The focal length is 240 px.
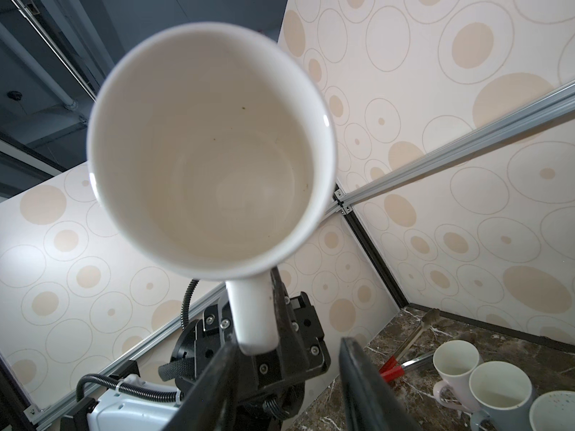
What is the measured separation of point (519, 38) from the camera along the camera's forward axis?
0.321 m

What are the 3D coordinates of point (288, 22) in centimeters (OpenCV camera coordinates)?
(0.4, -51.5, 68.2)

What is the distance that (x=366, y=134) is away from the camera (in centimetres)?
65.1

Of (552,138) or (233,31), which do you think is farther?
(552,138)

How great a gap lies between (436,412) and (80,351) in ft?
2.877

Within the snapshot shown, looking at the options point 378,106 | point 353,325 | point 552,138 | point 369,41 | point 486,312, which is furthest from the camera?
point 353,325

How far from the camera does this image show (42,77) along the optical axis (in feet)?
5.855

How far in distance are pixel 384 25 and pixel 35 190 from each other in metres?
0.956

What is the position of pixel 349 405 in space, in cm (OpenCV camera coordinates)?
(2.1, 6.1, 8.3)

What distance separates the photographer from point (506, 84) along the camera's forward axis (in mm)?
357

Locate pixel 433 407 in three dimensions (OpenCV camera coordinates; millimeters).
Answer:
(308, 380, 509)

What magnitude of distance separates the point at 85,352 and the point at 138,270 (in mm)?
226

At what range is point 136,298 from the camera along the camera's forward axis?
702mm

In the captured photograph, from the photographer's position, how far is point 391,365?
2.156 ft

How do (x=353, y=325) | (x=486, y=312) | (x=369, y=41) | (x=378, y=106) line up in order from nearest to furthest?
1. (x=369, y=41)
2. (x=378, y=106)
3. (x=486, y=312)
4. (x=353, y=325)

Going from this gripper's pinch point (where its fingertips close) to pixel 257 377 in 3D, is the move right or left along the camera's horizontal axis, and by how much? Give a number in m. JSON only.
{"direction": "left", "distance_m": 0.020}

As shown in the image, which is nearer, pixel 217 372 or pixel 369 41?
pixel 217 372

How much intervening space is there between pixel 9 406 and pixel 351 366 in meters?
0.928

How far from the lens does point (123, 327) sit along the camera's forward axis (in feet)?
2.247

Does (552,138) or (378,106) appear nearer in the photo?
(552,138)

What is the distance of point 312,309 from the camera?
0.221m

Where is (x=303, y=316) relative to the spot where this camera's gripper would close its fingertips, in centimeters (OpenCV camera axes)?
(1.5, 3.5, 12.2)

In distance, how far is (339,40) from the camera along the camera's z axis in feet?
1.860

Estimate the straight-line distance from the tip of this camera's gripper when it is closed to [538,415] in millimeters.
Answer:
466

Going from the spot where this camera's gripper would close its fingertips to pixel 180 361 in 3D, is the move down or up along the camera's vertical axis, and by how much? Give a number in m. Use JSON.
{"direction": "down", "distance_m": 0.086}

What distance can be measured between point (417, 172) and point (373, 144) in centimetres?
15.6

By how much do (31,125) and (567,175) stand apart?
3149 mm
